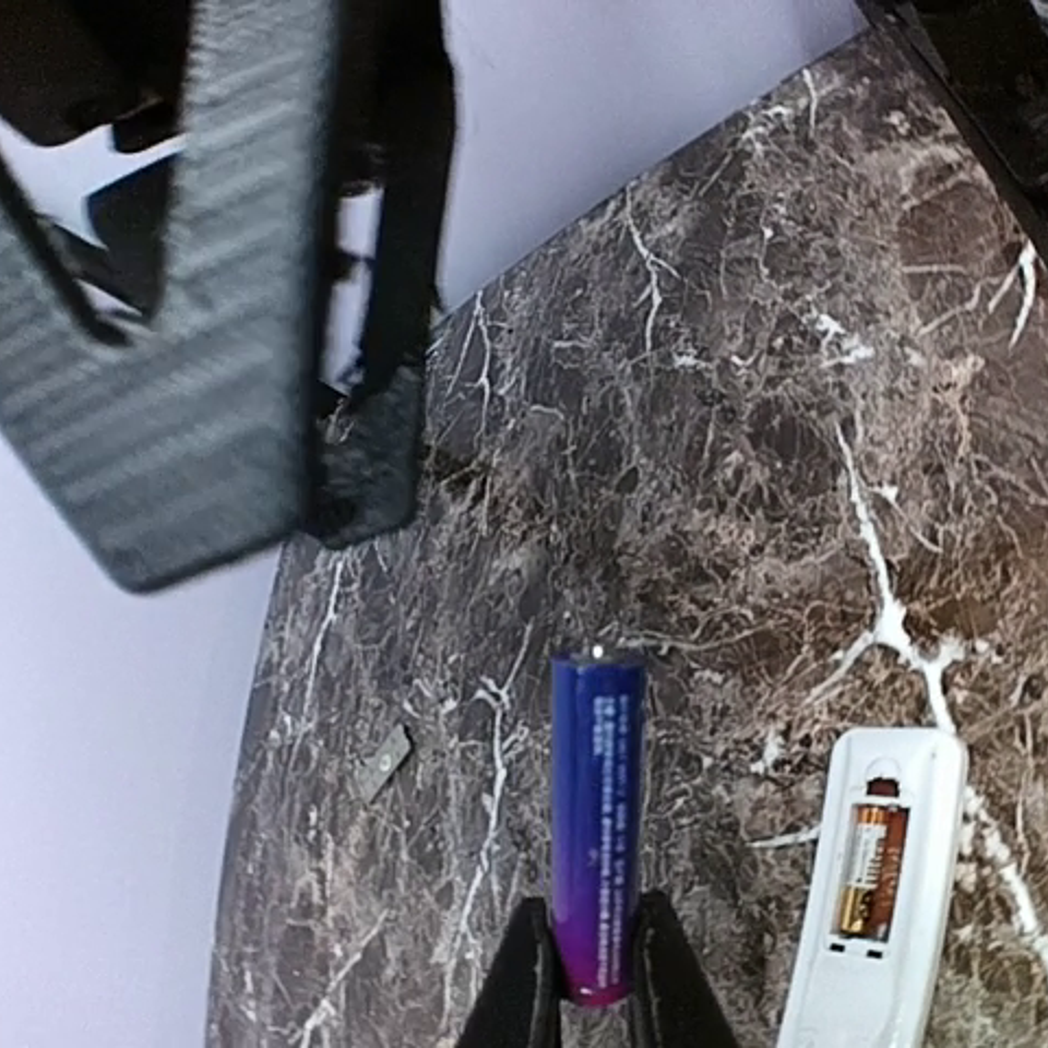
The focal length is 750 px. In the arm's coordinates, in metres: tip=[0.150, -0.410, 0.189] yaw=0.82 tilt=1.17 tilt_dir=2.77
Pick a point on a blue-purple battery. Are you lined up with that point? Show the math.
Blue-purple battery: at (597, 819)
Going straight down, the gripper lands at: (941, 920)
Offset right in the image ≈ 0.019 m, after correcting for the viewing angle (in raw pixels, the point is left of the landing spot)
Offset up in the image ≈ 0.009 m
Image right, in the arm's axes = (cos(yaw), sin(yaw)) = (cos(0.82), sin(0.82)) = (0.682, 0.731)
Image up, in the arm's axes = (-sin(yaw), cos(yaw)) = (-0.731, 0.682)
Move = offset right × image right + offset up × image up = 0.019 × (0.682, 0.731) + 0.009 × (-0.731, 0.682) = (0.006, 0.020) m
New position = tip + move = (0.150, -0.410) + (0.006, 0.020) = (0.156, -0.390) m
Distance to move = √(0.006² + 0.020²) = 0.021 m
Lined up (within 0.02 m)? 0.021 ≥ 0.02, so no
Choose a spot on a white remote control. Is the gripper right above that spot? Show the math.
White remote control: at (874, 885)
Going straight down, the gripper lands at: (941, 920)
Offset right in the image ≈ -0.021 m
Offset up in the image ≈ 0.016 m
Image right, in the arm's axes = (cos(yaw), sin(yaw)) = (cos(0.82), sin(0.82)) = (0.682, 0.731)
Image up, in the arm's axes = (-sin(yaw), cos(yaw)) = (-0.731, 0.682)
Move = offset right × image right + offset up × image up = -0.021 × (0.682, 0.731) + 0.016 × (-0.731, 0.682) = (-0.026, -0.004) m
New position = tip + move = (0.150, -0.410) + (-0.026, -0.004) = (0.124, -0.414) m
Distance to move = √((-0.026)² + (-0.004)²) = 0.026 m
Lined up (within 0.02 m)? 0.026 ≥ 0.02, so no
